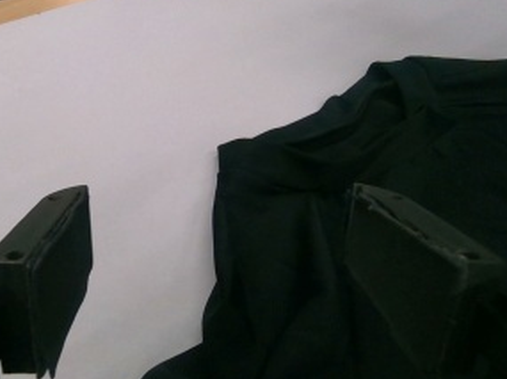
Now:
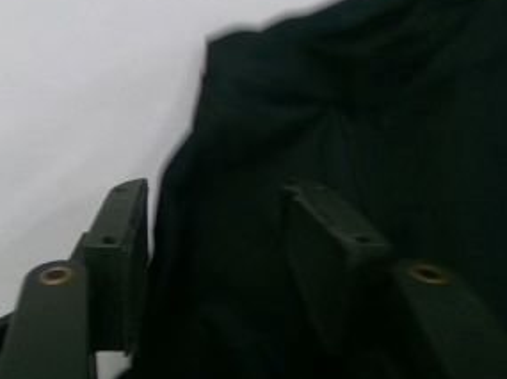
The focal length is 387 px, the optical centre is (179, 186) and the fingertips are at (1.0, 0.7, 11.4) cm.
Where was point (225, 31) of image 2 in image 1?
[228, 140]
